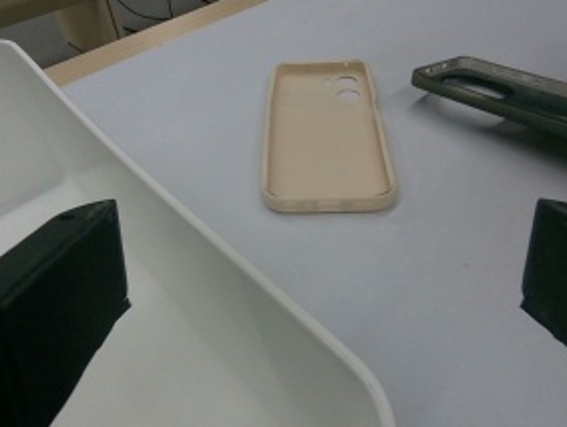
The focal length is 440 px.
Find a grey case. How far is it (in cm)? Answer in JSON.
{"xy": [555, 111], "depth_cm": 28.0}
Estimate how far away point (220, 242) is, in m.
0.12
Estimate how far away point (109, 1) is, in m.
1.58
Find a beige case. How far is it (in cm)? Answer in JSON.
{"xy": [328, 133], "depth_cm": 31.6}
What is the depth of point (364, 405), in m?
0.10
